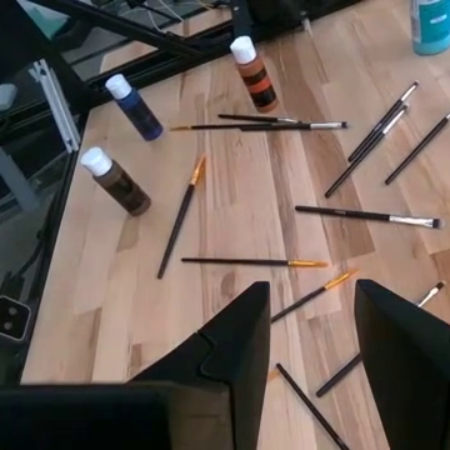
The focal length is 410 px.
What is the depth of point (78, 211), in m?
0.571
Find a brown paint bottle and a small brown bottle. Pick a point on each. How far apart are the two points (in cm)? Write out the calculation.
Brown paint bottle: pixel (251, 68), depth ≈ 50.8 cm
Small brown bottle: pixel (110, 175), depth ≈ 46.5 cm
Offset across the image ≈ 21.1 cm
Depth offset = 50.8 - 46.5 = 4.3 cm
Total distance = √(offset across the image² + depth offset²) = √(21.1² + 4.3²) = 21.5 cm
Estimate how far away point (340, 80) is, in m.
0.548
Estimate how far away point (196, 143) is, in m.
0.571
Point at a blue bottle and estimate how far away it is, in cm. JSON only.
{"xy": [424, 35], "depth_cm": 50.3}
